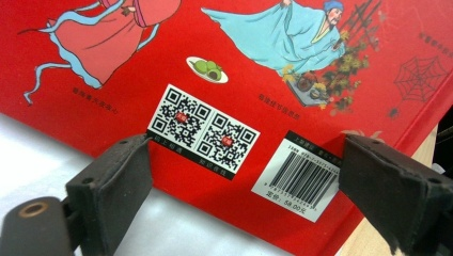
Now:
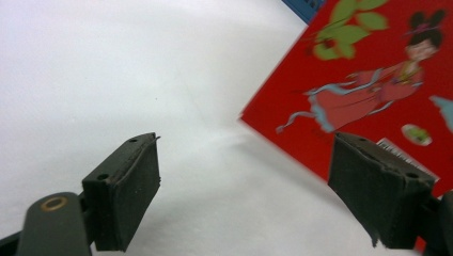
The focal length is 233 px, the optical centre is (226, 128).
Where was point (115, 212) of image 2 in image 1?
on the gripper
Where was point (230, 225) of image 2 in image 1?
hidden
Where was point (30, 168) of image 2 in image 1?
out of view
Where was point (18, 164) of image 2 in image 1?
out of view
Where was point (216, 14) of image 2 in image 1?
out of view
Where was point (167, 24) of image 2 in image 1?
out of view
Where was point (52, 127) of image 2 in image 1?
out of view
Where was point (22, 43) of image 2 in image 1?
out of view
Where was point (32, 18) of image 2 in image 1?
out of view
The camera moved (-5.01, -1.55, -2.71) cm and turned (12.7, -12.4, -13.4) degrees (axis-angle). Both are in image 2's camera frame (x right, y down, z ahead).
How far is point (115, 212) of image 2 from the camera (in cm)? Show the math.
In image 1: it moves with the camera, so can't triangulate
Depth by eye ≈ 5.8 cm
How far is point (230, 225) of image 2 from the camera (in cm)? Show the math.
In image 1: hidden, so can't triangulate
Depth by eye ≈ 12.5 cm
